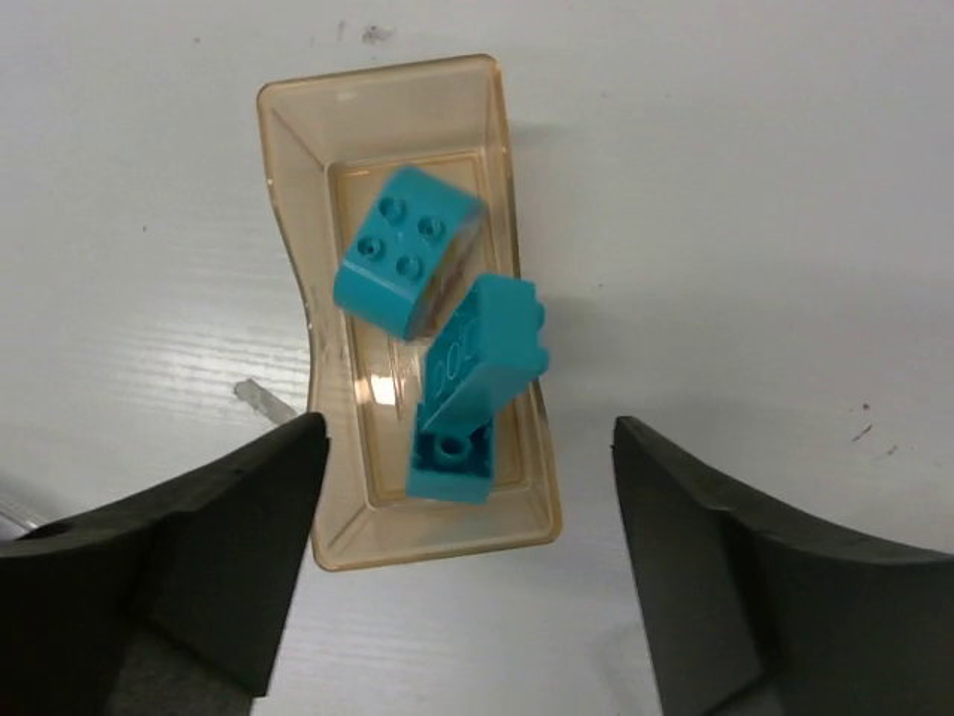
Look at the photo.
Q1. length the small teal brick seen at (385, 276) please
Report lengths in centimetres. Reply in plain English.
A1. Judging from the image, the small teal brick seen at (385, 276) is about 5.5 cm long.

Q2. Not the length, the width: how wide is the small teal brick seen at (385, 276) (centimetres)? Reply in plain English.
A2. A grasp on the small teal brick seen at (385, 276) requires a jaw opening of about 3.0 cm.

